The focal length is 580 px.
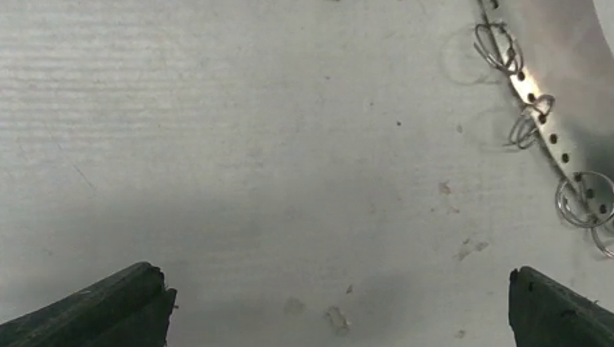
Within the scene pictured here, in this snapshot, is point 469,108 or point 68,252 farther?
point 469,108

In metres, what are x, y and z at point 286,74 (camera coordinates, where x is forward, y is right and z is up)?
(0.195, -0.006, 0.033)

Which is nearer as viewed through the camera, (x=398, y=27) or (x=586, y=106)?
(x=398, y=27)

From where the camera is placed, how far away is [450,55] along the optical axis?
0.702 feet

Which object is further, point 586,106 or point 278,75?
point 586,106

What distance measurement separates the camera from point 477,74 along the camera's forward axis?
0.713 ft

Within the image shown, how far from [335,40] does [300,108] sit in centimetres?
2.7

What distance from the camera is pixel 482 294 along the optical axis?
0.219m

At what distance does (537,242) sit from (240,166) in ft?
0.406

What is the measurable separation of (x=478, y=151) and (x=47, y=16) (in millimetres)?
151

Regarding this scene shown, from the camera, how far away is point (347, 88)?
20.2cm

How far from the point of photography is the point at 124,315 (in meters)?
0.123

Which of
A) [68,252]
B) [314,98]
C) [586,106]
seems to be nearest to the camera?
[68,252]

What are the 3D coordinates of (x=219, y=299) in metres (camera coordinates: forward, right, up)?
(0.189, -0.028, -0.041)

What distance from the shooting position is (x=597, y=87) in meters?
0.235

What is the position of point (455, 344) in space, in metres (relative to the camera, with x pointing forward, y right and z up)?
(0.216, 0.058, -0.066)

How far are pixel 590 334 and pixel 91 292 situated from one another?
0.314 feet

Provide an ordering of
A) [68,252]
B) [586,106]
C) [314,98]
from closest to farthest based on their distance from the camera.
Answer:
[68,252]
[314,98]
[586,106]

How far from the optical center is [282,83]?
19.5 centimetres

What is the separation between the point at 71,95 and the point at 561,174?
0.599 ft

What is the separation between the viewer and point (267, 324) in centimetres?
19.4

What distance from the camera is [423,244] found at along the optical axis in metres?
0.211

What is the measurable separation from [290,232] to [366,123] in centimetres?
4.7
